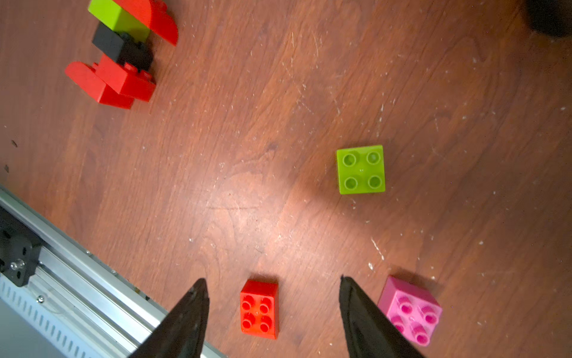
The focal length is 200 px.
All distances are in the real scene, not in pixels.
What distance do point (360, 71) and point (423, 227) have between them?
0.128m

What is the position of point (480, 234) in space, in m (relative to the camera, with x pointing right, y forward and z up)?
(0.157, 0.154, -0.042)

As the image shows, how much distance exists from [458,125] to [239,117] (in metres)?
0.174

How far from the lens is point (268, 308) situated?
0.170 metres

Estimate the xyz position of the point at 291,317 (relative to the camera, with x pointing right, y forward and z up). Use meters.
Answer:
(0.015, 0.191, -0.126)

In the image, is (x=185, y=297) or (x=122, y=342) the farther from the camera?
(x=122, y=342)

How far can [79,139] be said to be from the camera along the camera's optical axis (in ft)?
0.748

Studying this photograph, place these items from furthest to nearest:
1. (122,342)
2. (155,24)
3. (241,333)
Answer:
1. (122,342)
2. (241,333)
3. (155,24)

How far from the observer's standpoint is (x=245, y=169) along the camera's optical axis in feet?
0.614

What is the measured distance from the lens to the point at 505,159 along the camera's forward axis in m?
0.146

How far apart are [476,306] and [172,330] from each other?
0.726 feet

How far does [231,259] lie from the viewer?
19.9 cm

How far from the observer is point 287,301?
0.191 meters

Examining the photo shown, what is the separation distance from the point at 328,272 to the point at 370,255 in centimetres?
3.9

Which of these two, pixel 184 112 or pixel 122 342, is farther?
pixel 122 342

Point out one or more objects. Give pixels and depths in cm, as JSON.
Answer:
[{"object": "lime green brick", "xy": [360, 169], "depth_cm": 14.8}]

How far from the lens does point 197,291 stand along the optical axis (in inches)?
3.31

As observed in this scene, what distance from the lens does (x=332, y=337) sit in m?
0.183
